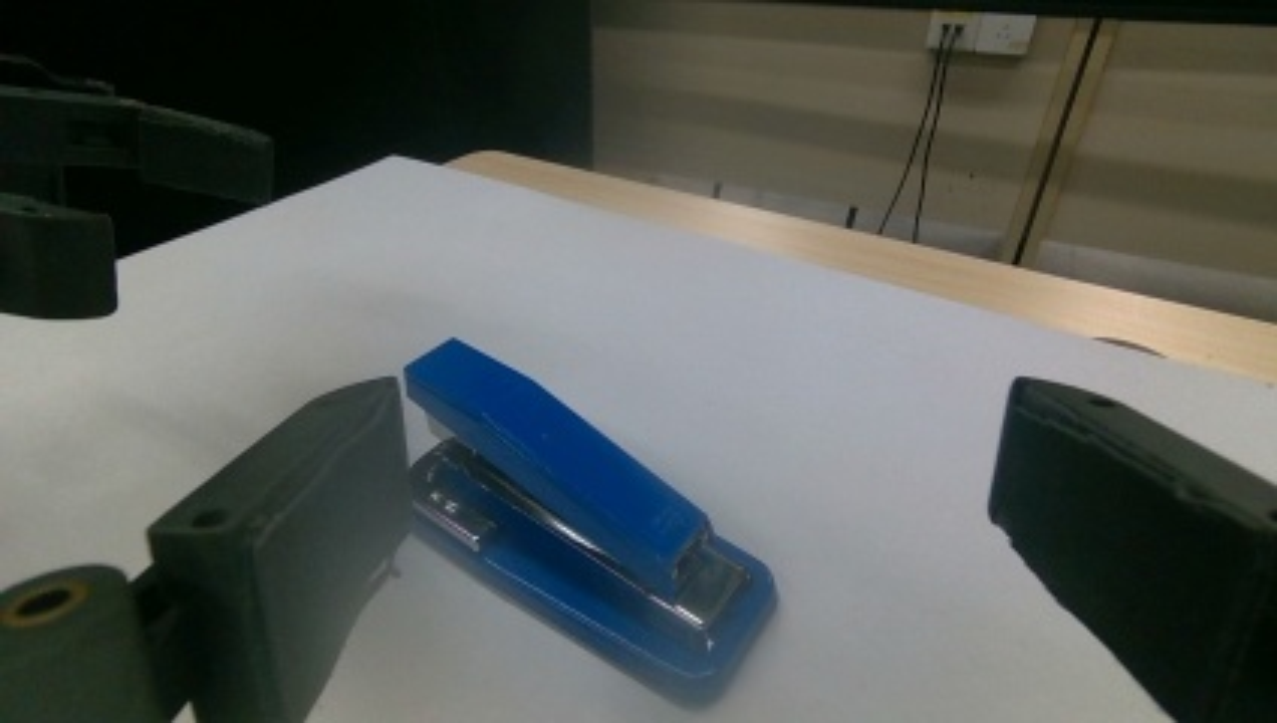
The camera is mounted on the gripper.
Quick check: width of the blue stapler?
around 2.3 inches
What's the depth to the blue stapler?
around 8.1 inches
Please tell me how long the blue stapler is.
around 4.9 inches
